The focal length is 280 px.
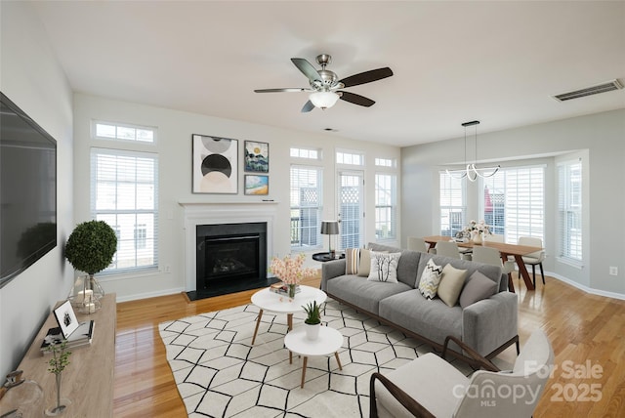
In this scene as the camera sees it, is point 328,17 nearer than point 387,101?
Yes

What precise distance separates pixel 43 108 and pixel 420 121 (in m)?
5.01

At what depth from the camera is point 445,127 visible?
5492 mm

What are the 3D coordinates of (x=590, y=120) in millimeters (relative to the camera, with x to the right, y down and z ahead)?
(4462, -1419, 4562)

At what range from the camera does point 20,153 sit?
150cm

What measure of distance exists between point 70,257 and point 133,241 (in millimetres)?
1649

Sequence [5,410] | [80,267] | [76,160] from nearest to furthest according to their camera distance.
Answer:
[5,410], [80,267], [76,160]

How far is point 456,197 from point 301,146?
400 centimetres

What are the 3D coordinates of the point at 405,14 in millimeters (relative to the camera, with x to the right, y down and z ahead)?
(711, -1485, 2166)

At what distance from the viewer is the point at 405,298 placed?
302 cm

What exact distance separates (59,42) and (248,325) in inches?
132

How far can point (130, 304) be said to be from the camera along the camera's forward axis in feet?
13.2

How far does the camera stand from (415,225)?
23.6ft

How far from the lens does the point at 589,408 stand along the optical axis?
2.04 metres

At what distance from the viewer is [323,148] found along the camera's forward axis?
611 centimetres

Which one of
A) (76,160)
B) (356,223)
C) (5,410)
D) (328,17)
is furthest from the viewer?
(356,223)

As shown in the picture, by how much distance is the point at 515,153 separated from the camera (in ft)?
18.0

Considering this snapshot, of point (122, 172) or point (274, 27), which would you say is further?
point (122, 172)

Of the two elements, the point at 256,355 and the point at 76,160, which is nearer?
the point at 256,355

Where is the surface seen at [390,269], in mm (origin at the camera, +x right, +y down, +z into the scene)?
(993, 768, 3635)

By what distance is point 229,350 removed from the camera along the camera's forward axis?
9.18 feet

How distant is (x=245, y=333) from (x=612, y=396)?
3180 mm

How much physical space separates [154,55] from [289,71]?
1339 millimetres
